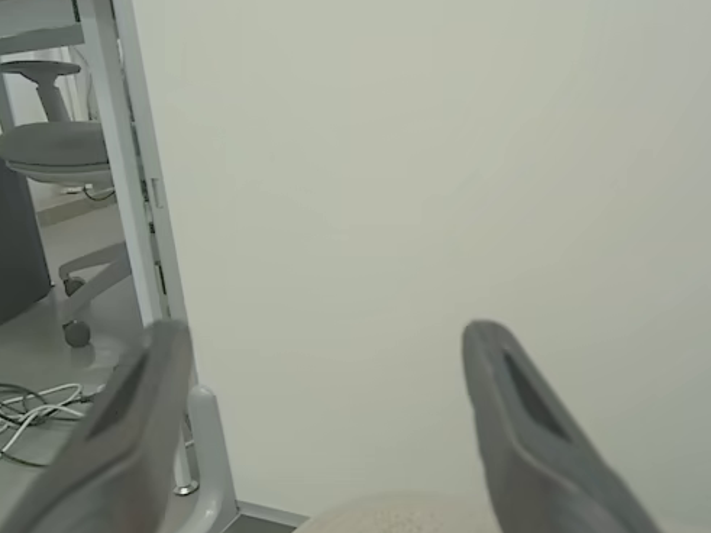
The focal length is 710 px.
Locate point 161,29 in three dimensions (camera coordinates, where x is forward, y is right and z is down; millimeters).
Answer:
(752, -204, -249)

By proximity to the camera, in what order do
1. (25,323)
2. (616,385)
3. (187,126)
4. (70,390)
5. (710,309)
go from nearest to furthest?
1. (710,309)
2. (616,385)
3. (187,126)
4. (70,390)
5. (25,323)

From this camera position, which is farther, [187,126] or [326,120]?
[187,126]

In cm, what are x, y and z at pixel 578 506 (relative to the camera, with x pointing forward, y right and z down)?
(7.1, 2.3, 2.5)

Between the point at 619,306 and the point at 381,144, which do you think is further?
the point at 381,144

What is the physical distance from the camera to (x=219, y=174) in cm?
77.9

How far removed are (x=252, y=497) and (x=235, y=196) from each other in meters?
0.406

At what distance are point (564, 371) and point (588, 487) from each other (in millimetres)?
622

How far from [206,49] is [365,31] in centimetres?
18.2

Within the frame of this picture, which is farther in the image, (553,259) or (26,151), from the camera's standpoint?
(26,151)

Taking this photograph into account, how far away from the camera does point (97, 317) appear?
182.7 cm

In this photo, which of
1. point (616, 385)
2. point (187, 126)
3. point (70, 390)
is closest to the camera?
point (616, 385)

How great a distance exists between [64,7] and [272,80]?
1.361 feet

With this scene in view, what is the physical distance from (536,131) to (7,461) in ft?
3.553

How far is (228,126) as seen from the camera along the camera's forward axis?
2.471ft

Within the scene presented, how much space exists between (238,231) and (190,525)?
1.284ft

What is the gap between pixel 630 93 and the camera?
0.571 m

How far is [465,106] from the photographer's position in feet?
2.081

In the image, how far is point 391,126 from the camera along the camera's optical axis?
2.197ft

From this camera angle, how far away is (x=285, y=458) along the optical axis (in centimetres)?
86.8

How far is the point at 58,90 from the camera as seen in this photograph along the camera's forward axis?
1989 millimetres

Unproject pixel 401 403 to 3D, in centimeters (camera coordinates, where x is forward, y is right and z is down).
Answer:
(76.3, 5.0, 14.9)

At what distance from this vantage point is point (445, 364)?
28.31 inches
